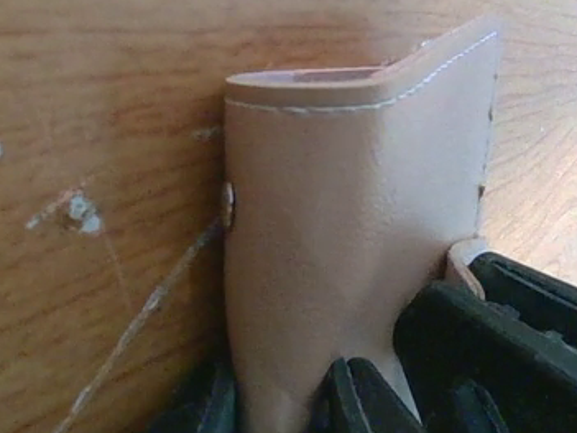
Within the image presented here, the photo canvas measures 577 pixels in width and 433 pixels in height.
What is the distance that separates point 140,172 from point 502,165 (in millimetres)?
139

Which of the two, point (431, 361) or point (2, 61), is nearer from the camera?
point (2, 61)

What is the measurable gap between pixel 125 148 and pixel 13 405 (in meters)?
0.03

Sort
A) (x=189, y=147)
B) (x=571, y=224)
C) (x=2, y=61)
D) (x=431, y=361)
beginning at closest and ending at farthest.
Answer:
(x=2, y=61), (x=189, y=147), (x=431, y=361), (x=571, y=224)

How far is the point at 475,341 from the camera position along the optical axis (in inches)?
3.96

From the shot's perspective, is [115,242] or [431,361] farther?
[431,361]

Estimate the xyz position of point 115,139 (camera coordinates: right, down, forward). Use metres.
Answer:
(-0.020, -0.009, 0.073)

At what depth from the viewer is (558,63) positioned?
8.52 inches

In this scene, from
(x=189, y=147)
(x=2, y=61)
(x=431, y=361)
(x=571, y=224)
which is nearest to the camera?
(x=2, y=61)

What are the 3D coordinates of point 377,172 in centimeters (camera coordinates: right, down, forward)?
(1.1, -0.6, 8.3)

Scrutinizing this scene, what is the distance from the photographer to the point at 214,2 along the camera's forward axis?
0.08 m

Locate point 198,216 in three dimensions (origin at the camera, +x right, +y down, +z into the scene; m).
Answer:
(-0.012, 0.000, 0.088)

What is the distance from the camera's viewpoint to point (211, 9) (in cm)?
8.0

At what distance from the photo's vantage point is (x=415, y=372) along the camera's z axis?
0.364ft

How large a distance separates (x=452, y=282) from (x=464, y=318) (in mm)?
18

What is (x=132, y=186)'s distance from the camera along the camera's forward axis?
0.252ft

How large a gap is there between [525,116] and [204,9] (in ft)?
0.48

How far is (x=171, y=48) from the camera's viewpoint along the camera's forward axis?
0.251 feet

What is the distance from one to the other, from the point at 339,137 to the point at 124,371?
0.132 ft

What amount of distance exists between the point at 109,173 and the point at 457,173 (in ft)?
0.21

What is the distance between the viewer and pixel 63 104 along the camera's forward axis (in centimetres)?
6.6

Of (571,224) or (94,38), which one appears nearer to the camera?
(94,38)

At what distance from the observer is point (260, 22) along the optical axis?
0.290 ft
